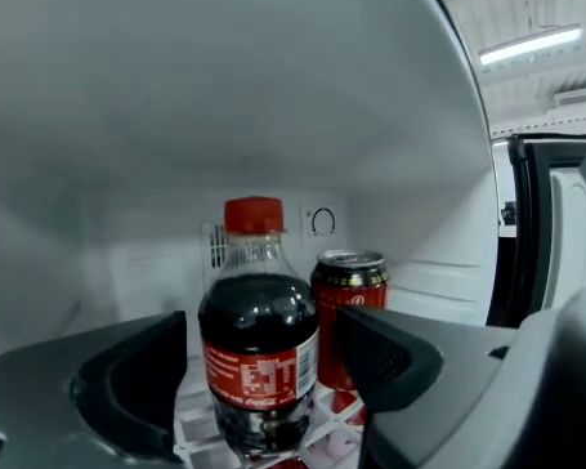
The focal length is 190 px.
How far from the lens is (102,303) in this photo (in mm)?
122

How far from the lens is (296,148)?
104mm

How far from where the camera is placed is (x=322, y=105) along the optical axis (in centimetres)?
6.2

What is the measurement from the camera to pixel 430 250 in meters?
0.219

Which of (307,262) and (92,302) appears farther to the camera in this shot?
(307,262)

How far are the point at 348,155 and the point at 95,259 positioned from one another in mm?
222

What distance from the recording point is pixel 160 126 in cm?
5.7

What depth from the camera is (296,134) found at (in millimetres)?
85

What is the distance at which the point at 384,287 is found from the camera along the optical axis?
138 mm

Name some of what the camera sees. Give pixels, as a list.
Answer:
- red can [347,302]
- small cola bottle [256,340]

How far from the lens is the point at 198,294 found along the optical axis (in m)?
0.182

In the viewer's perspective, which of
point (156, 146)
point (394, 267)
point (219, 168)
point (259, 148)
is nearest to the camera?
point (156, 146)

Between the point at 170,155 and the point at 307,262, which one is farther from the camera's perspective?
the point at 307,262

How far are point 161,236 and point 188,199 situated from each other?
4.5 centimetres

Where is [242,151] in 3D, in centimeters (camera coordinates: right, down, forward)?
(-2.7, -4.6, 9.9)

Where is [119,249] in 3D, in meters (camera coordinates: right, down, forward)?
(-0.154, 0.017, 0.133)

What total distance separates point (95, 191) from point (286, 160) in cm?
15.3

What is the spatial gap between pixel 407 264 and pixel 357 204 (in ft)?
0.354
